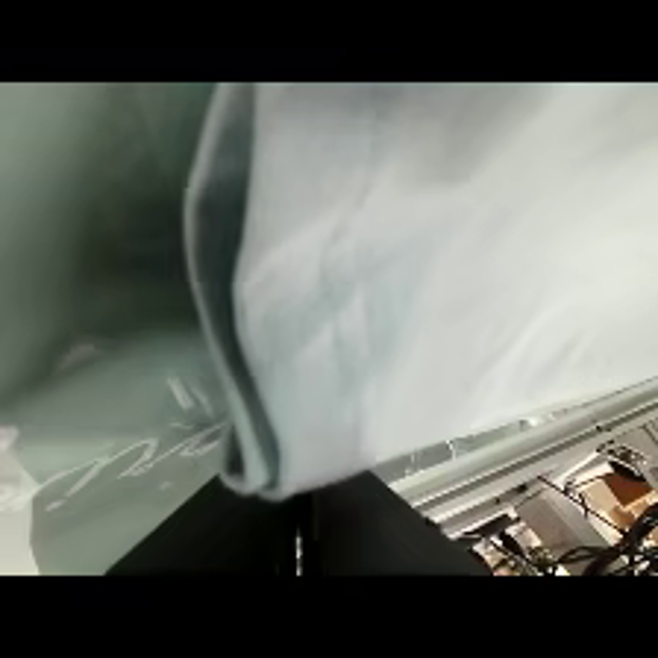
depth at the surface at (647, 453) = 0.506m
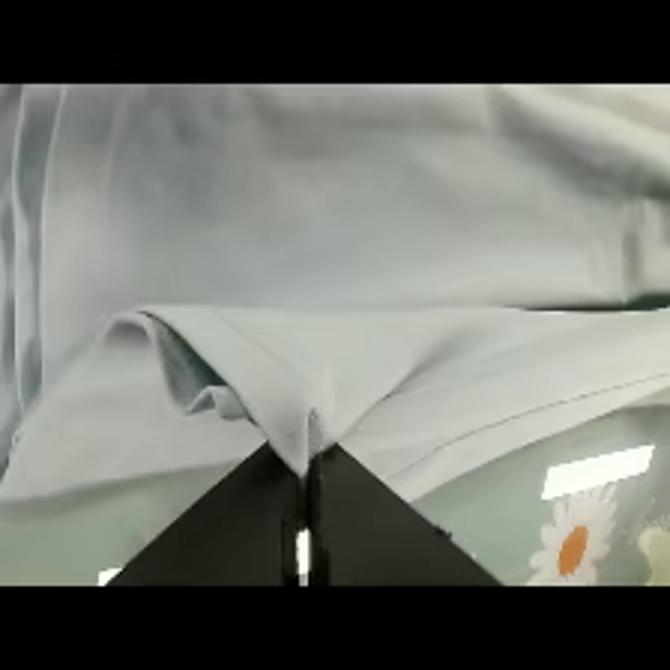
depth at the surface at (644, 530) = 0.599m
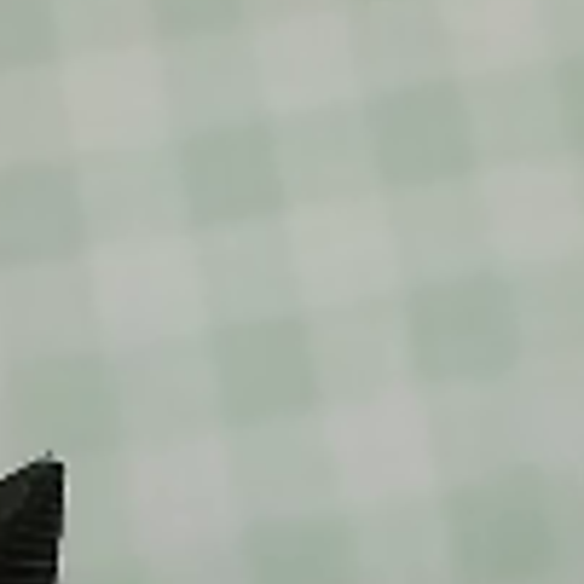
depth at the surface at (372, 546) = 0.522m
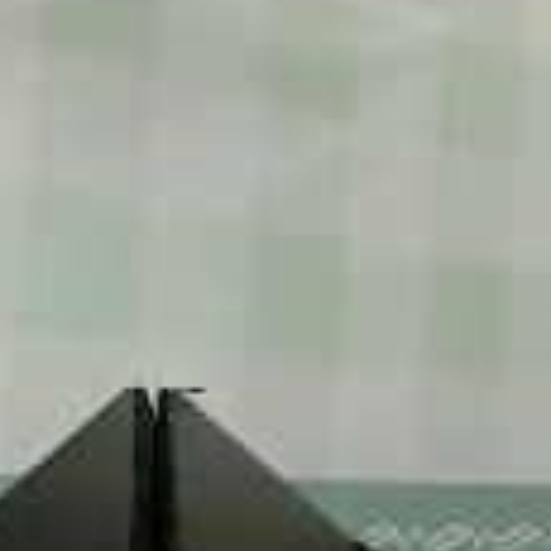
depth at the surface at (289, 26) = 0.371m
